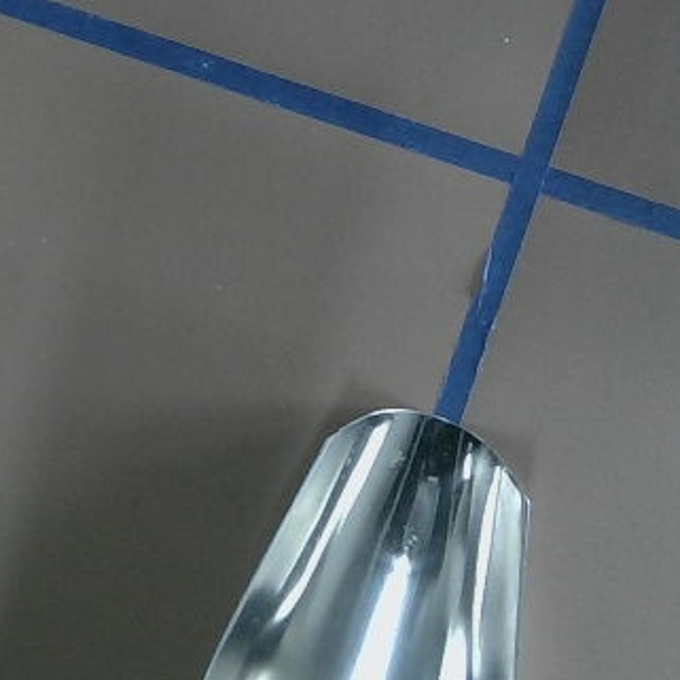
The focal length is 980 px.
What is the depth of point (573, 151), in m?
0.337
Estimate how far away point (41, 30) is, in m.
0.338
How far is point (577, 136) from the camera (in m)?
0.337
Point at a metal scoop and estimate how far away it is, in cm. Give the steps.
Position in the image: (363, 661)
Edge pixels: (248, 589), (518, 612)
Size in the image = sqrt((518 - 248)^2 + (612 - 589)^2) = 271 px
True size: about 8.9 cm
Distance from the camera = focal length * true size / size in the image = 980 * 8.9 / 271 = 32.2 cm
